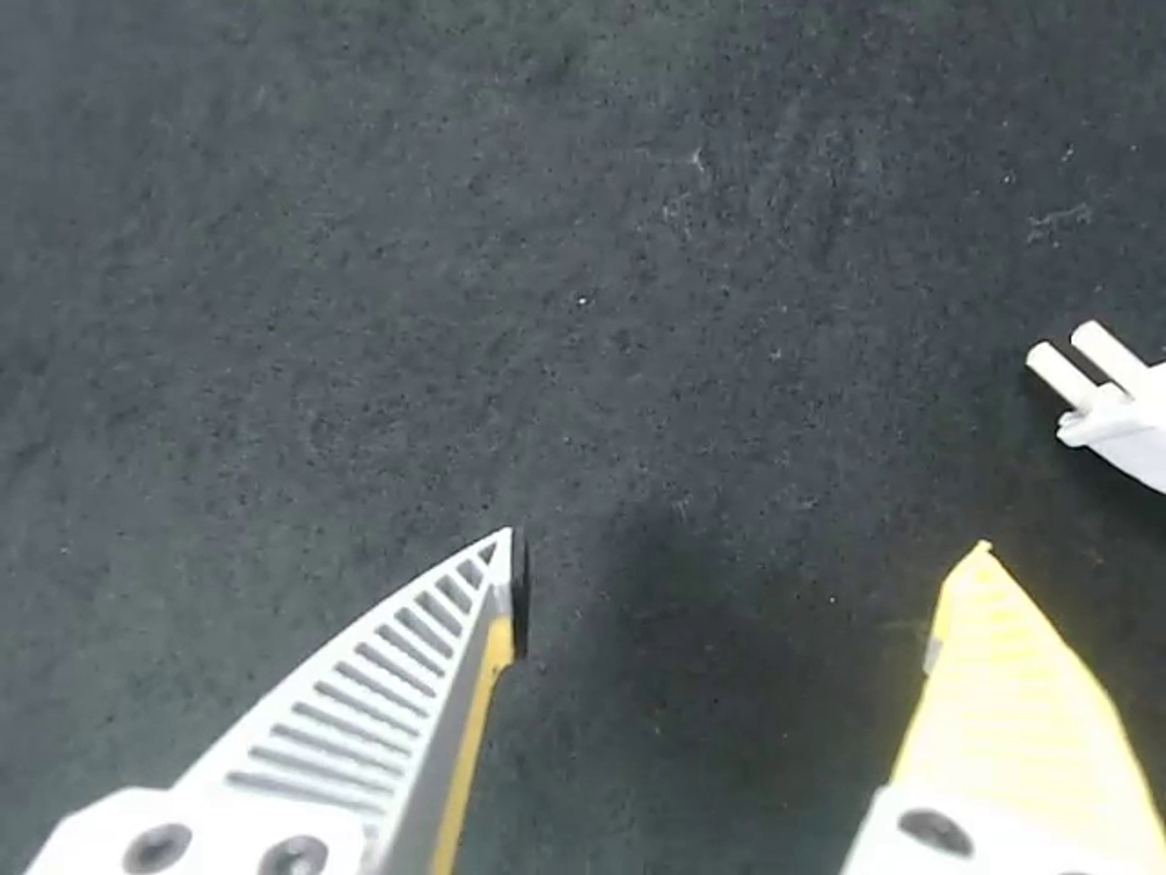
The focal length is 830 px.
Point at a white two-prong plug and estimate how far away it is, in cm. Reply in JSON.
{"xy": [1115, 418], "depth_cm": 14.9}
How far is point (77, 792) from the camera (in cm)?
15.5
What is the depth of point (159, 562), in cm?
16.2
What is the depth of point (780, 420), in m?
0.163
